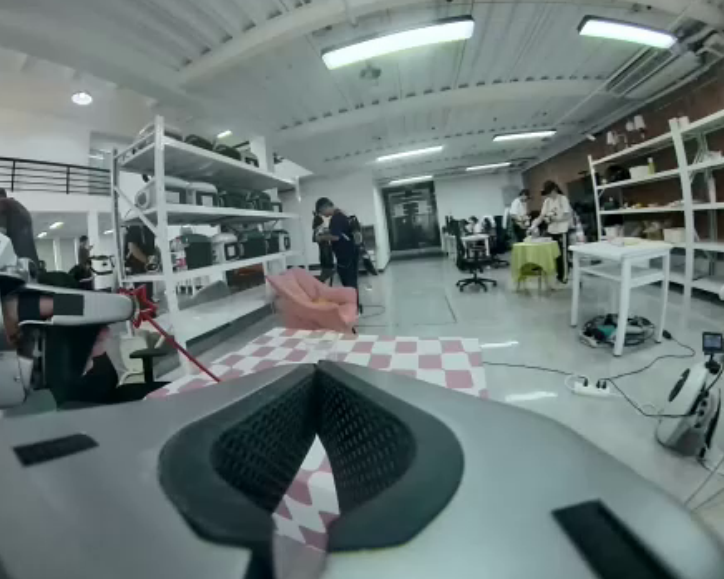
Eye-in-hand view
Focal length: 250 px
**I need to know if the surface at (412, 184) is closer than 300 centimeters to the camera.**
No

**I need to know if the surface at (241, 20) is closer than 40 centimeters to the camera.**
No

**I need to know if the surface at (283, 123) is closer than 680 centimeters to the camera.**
Yes

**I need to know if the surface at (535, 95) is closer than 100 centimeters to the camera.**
No

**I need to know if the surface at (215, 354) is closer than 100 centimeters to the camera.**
No

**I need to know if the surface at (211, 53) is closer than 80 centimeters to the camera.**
No

